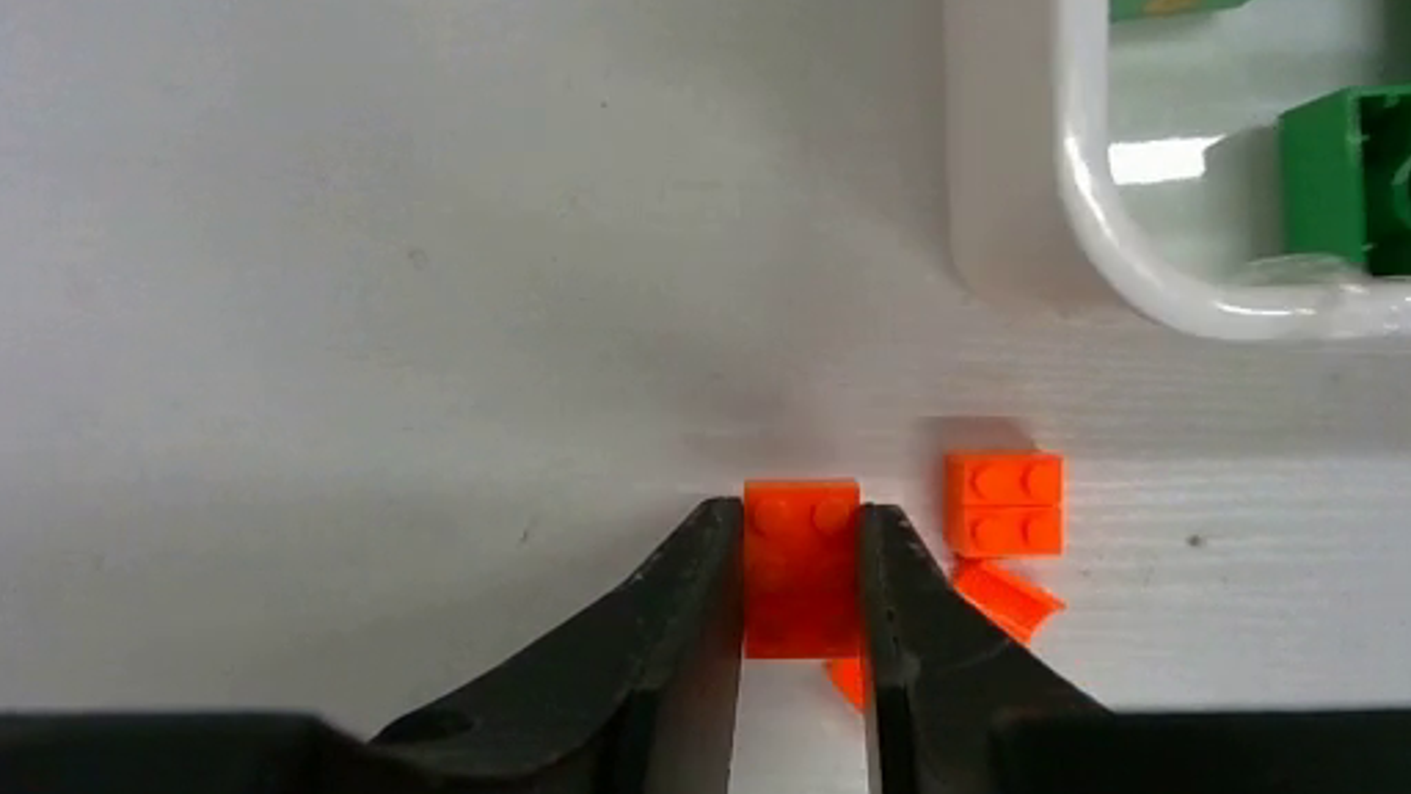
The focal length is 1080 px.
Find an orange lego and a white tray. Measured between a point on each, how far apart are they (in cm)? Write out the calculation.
Orange lego: pixel (1004, 497), depth ≈ 16.6 cm
White tray: pixel (1175, 153), depth ≈ 17.8 cm
Difference across the image ≈ 6.4 cm
Depth difference = 17.8 − 16.6 = 1.2 cm
Distance = √(difference across the image² + depth difference²) = √(6.4² + 1.2²) = 6.5 cm
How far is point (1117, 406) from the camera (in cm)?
18.1
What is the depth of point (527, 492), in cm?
16.7
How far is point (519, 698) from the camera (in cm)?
8.1
